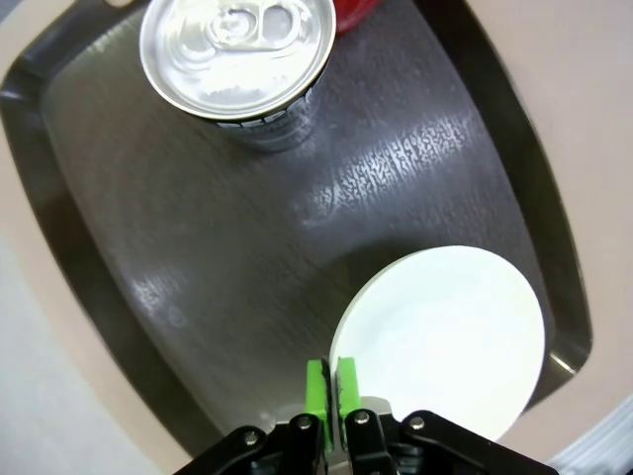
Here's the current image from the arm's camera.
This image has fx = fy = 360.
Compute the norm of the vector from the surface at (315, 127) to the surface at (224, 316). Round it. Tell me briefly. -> The distance of the surface at (315, 127) from the surface at (224, 316) is about 0.12 meters.
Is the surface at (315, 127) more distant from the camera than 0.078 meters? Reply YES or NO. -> YES.
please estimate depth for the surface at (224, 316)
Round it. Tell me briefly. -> Measured from the camera, the surface at (224, 316) is 0.21 meters away.
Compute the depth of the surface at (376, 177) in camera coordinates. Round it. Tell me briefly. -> Seen from the camera, the surface at (376, 177) lies at a depth of 0.20 meters.
